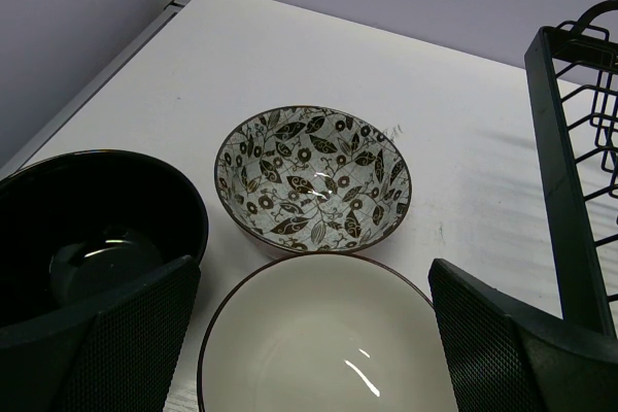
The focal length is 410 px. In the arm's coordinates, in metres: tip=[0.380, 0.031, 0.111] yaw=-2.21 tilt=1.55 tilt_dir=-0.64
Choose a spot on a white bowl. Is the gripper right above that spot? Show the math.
White bowl: at (323, 369)
Spot straight below the gripper: (294, 345)
Error right in the image ~ 0.018 m
Error up in the image ~ -0.009 m
Image right, in the arm's axes = (cos(yaw), sin(yaw)) = (cos(-2.21), sin(-2.21)) = (-0.597, -0.803)
Image up, in the arm's axes = (-sin(yaw), cos(yaw)) = (0.803, -0.597)
Move = error right * image right + error up * image up = 0.018 * (-0.597, -0.803) + (-0.009) * (0.803, -0.597) = (-0.018, -0.009) m
Goal = tip + move = (0.380, 0.031) + (-0.018, -0.009) = (0.362, 0.022) m
Distance to move = sqrt((-0.018)**2 + (-0.009)**2) = 0.02012 m
Lined up (within 0.02 m)? 0.02012 >= 0.02, so no
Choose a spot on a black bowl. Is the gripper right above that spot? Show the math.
Black bowl: at (95, 219)
Spot straight below the gripper: (294, 345)
Error right in the image ~ -0.121 m
Error up in the image ~ 0.064 m
Image right, in the arm's axes = (cos(yaw), sin(yaw)) = (cos(-2.21), sin(-2.21)) = (-0.597, -0.803)
Image up, in the arm's axes = (-sin(yaw), cos(yaw)) = (0.803, -0.597)
Move = error right * image right + error up * image up = -0.121 * (-0.597, -0.803) + 0.064 * (0.803, -0.597) = (0.124, 0.059) m
Goal = tip + move = (0.380, 0.031) + (0.124, 0.059) = (0.504, 0.090) m
Distance to move = sqrt(0.124**2 + 0.059**2) = 0.137 m
Lined up (within 0.02 m)? 0.137 >= 0.02, so no
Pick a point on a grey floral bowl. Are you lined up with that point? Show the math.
Grey floral bowl: at (310, 178)
Spot straight below the gripper: (294, 345)
Error right in the image ~ 0.004 m
Error up in the image ~ 0.127 m
Image right, in the arm's axes = (cos(yaw), sin(yaw)) = (cos(-2.21), sin(-2.21)) = (-0.597, -0.803)
Image up, in the arm's axes = (-sin(yaw), cos(yaw)) = (0.803, -0.597)
Move = error right * image right + error up * image up = 0.004 * (-0.597, -0.803) + 0.127 * (0.803, -0.597) = (0.100, -0.079) m
Goal = tip + move = (0.380, 0.031) + (0.100, -0.079) = (0.480, -0.048) m
Distance to move = sqrt(0.100**2 + (-0.079)**2) = 0.127 m
Lined up (within 0.02 m)? 0.127 >= 0.02, so no
